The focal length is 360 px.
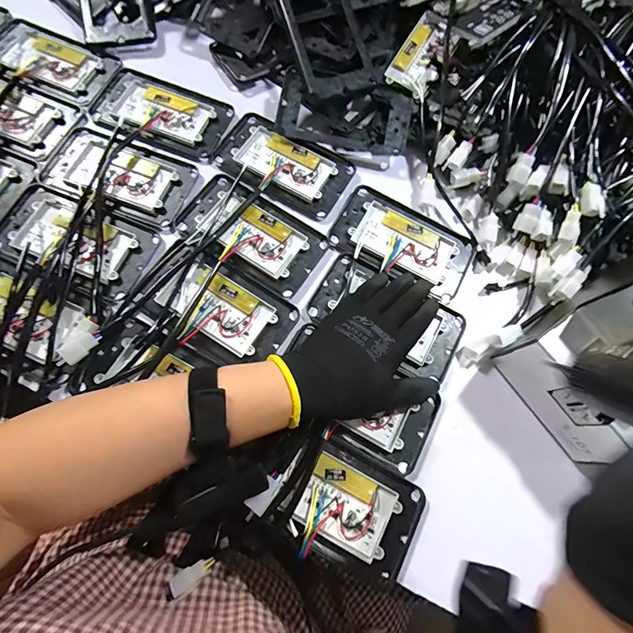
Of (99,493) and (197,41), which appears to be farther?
(197,41)

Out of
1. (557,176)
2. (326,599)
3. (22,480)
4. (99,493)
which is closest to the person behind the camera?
(22,480)

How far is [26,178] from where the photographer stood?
1.307 feet

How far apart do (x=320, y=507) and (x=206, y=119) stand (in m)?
0.448

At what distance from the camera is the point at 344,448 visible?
342mm

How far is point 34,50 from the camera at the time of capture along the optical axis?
1.484 feet

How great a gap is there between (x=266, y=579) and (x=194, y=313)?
288 mm

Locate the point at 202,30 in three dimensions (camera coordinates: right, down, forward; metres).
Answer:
(-0.150, -0.377, 0.479)

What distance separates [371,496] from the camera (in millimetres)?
327

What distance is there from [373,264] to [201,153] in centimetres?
24.5

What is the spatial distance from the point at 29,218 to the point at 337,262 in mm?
328

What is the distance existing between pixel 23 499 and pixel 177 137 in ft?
1.275

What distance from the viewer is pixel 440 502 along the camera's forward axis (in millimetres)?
334

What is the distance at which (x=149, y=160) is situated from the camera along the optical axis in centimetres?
42.1

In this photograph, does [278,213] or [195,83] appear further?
[195,83]

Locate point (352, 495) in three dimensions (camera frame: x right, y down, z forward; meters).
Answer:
(0.032, 0.161, 0.327)

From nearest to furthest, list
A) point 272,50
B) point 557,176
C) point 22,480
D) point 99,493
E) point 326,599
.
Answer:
point 22,480 < point 99,493 < point 557,176 < point 326,599 < point 272,50

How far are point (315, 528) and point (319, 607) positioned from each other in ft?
0.620

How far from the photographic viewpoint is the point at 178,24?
0.499 m

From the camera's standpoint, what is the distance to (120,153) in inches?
16.03

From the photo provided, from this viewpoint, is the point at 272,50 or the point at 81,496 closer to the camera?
the point at 81,496

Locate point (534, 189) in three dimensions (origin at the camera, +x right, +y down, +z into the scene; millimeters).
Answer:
(241, -140, 401)

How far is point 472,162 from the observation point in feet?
1.475
